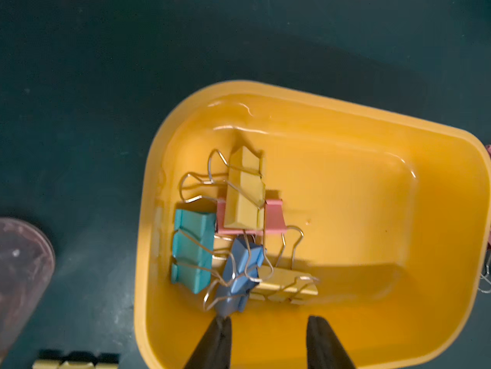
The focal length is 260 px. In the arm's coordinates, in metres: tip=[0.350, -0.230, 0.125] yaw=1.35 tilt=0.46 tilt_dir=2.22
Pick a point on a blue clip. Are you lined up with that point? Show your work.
Blue clip: pixel (195, 223)
Where the gripper would land: (227, 240)
Offset right in the picture ~ -0.022 m
Offset up in the picture ~ 0.016 m
Picture right, in the arm's axes = (cos(yaw), sin(yaw)) = (cos(1.35), sin(1.35)) = (0.219, 0.976)
Picture up, in the arm's axes = (-sin(yaw), cos(yaw)) = (-0.976, 0.219)
Move = offset right * picture right + offset up * picture up = -0.022 * (0.219, 0.976) + 0.016 * (-0.976, 0.219) = (-0.020, -0.018) m
Target = tip + move = (0.350, -0.230) + (-0.020, -0.018) = (0.330, -0.248) m
Distance to move = sqrt((-0.020)**2 + (-0.018)**2) = 0.027 m
Lined up (within 0.02 m)? 0.027 >= 0.02, so no
